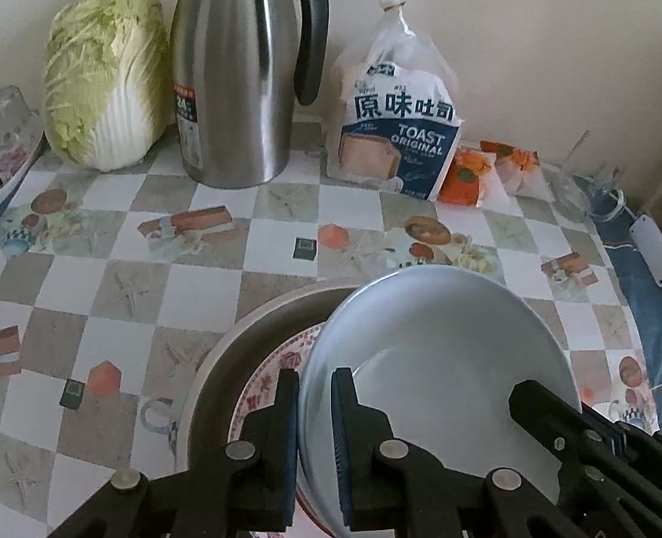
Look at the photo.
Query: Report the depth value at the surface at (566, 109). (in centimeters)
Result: 44.7 centimeters.
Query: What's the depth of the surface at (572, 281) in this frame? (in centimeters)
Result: 37.8 centimeters.
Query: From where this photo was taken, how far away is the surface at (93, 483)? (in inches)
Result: 7.5 inches.
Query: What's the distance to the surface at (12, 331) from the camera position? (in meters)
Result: 0.238 meters.
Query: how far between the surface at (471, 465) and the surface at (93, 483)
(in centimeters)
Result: 24.9 centimeters.
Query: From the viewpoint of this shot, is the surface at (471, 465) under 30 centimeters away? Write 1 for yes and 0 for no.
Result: 1
